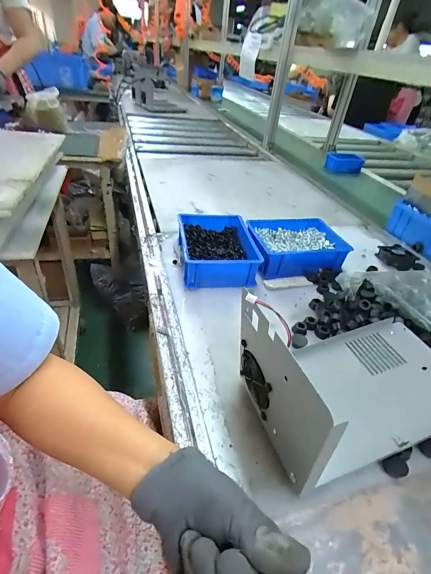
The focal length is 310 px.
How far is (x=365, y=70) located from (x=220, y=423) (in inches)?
40.32

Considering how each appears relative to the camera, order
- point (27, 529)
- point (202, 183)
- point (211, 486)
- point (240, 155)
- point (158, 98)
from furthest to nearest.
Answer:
point (158, 98), point (240, 155), point (202, 183), point (27, 529), point (211, 486)

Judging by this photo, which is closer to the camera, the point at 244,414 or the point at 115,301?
the point at 244,414

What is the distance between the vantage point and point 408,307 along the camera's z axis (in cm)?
48.7

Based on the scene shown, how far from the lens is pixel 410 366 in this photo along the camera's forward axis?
0.42 meters

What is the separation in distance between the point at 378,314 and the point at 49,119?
137.6cm

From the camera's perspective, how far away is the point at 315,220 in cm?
74.6

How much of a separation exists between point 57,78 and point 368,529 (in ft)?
7.99

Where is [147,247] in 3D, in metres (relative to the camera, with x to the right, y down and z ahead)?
(-0.152, -0.089, 0.683)

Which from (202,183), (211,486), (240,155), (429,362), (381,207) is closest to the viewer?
(211,486)

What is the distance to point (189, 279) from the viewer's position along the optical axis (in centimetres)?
57.7

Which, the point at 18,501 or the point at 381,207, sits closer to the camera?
the point at 18,501

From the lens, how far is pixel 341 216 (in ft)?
3.10

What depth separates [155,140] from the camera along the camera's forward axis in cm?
154.4

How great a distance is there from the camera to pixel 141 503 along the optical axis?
0.834 feet

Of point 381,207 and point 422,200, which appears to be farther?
point 381,207

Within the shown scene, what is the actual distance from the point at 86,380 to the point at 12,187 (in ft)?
1.71

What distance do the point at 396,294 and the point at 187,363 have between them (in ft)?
1.19

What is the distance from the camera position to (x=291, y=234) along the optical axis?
0.71 meters

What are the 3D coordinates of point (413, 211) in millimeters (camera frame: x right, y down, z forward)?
(523, -199, 808)

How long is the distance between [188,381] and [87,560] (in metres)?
0.21

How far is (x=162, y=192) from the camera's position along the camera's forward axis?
1009 mm

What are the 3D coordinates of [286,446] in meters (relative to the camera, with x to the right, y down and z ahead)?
(0.074, 0.167, 0.318)
